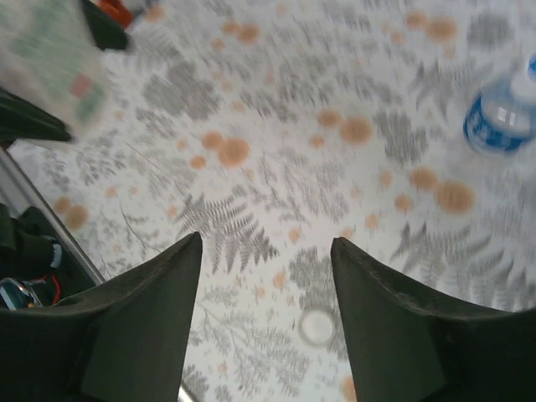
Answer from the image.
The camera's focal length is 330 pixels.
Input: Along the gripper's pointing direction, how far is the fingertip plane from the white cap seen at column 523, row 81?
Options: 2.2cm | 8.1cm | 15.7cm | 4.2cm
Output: 15.7cm
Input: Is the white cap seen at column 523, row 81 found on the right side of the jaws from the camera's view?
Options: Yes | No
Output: Yes
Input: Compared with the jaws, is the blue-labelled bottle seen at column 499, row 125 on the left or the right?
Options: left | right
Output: right
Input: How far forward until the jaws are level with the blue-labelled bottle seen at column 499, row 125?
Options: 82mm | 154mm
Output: 154mm
